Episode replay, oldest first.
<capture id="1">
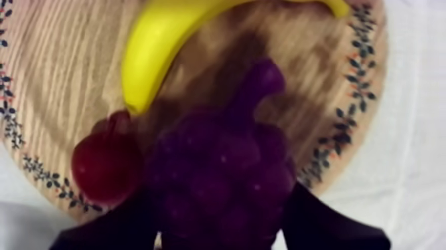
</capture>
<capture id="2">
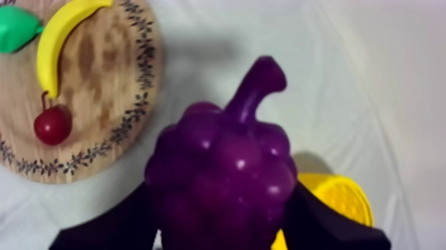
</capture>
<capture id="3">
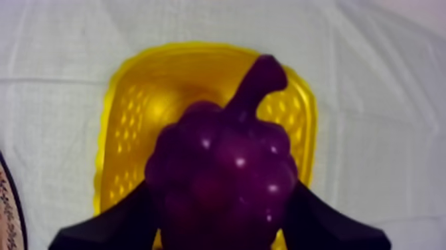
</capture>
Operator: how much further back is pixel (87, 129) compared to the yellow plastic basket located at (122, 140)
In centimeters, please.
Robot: 4.4 centimeters
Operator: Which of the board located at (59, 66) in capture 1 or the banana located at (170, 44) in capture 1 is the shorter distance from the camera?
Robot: The banana
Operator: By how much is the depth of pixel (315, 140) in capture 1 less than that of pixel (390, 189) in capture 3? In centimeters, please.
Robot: 17.9 centimeters
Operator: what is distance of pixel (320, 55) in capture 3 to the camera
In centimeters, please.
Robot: 33.0 centimeters
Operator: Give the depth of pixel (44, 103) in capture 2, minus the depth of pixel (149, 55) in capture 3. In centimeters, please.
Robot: 8.7 centimeters
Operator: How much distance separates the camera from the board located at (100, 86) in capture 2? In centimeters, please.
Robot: 29.7 centimeters
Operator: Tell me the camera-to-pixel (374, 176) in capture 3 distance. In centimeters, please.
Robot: 34.3 centimeters
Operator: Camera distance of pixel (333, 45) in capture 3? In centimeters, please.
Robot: 33.5 centimeters
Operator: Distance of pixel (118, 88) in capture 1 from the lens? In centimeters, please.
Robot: 15.3 centimeters
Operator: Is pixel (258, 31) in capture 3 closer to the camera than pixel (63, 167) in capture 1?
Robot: No
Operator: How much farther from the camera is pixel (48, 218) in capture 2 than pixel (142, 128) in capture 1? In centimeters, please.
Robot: 11.5 centimeters
